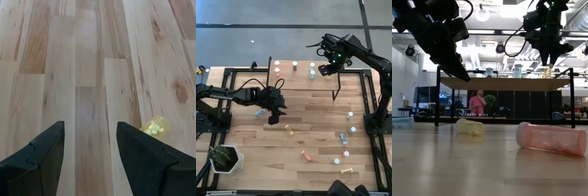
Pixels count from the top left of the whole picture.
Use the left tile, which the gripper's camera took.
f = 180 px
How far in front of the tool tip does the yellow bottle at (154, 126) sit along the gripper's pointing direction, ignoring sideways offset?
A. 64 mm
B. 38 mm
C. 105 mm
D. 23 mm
C
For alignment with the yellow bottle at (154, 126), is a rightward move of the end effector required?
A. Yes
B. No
A
